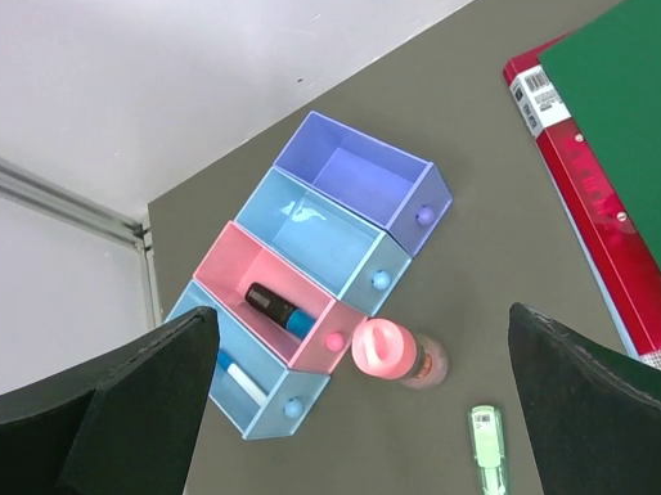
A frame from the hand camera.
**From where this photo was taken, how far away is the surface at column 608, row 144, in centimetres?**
About 43.3 cm.

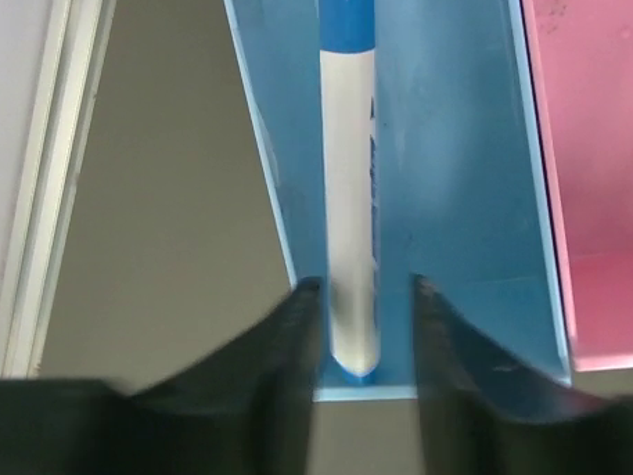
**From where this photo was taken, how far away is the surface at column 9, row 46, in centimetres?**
About 27.5 cm.

